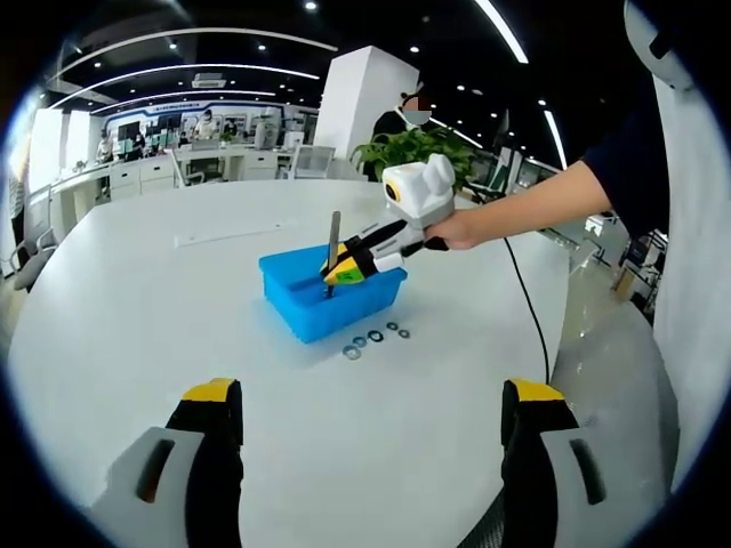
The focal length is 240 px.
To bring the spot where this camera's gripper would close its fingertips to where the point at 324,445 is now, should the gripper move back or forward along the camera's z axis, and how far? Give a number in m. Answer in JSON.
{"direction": "forward", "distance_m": 0.040}

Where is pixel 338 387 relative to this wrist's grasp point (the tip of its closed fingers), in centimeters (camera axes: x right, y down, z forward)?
(-3.3, 4.8, 9.5)

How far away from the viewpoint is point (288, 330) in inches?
10.26

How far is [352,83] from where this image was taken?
8.436 feet

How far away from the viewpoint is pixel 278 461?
13.3cm

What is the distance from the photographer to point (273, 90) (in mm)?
4165

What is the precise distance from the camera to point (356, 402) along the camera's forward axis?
20.0 cm

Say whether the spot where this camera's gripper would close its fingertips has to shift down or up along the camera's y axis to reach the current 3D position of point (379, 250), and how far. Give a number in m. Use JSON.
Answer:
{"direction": "up", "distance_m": 0.087}

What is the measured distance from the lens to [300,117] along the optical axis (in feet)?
15.987

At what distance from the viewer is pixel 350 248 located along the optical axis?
304mm

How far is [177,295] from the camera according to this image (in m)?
0.253

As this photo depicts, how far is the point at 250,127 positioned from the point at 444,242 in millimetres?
6158

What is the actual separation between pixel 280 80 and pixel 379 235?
6.188m

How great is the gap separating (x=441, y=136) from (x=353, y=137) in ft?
8.650

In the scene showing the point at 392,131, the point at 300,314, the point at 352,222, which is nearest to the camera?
the point at 300,314

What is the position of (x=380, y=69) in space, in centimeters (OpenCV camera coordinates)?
(15.0, -288.2, 245.3)

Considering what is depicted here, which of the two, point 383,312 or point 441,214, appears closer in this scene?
point 441,214

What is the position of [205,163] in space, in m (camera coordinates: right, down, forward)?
(-2.528, -1.706, 2.764)

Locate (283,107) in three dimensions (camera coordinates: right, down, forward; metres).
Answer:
(-2.117, -4.104, 4.596)

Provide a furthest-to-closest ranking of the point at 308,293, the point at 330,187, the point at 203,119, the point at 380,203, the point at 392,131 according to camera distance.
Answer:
the point at 203,119
the point at 392,131
the point at 330,187
the point at 380,203
the point at 308,293

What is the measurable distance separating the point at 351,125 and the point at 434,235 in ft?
10.430

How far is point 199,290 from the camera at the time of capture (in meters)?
0.274

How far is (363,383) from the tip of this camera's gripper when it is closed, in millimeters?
117

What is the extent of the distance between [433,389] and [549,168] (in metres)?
6.616

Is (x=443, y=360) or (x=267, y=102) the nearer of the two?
(x=443, y=360)

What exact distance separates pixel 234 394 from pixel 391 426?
15.0cm

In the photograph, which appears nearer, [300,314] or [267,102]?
[300,314]
